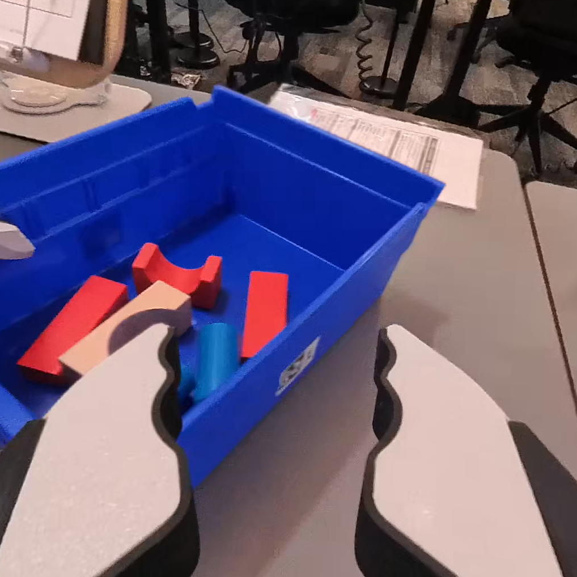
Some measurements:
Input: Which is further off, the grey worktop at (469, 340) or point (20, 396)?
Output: the grey worktop at (469, 340)
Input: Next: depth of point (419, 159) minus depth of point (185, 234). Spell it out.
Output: sixteen centimetres
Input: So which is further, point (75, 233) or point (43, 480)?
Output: point (75, 233)
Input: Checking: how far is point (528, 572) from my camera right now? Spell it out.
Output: six centimetres
